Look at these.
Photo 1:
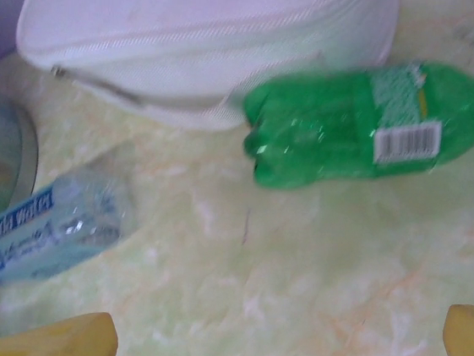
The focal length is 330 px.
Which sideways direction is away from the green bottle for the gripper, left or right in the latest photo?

left

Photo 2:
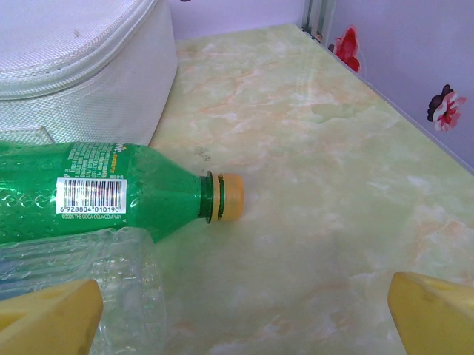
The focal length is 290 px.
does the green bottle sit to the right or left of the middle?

left

